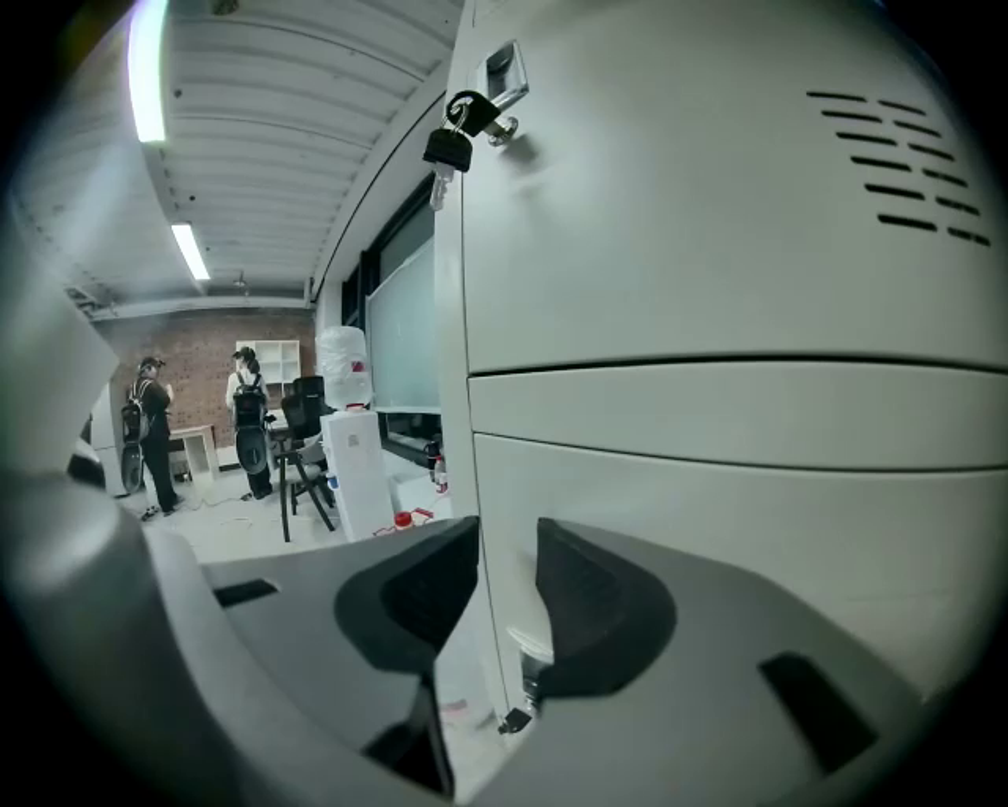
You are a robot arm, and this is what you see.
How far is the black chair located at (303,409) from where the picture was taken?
1683 mm

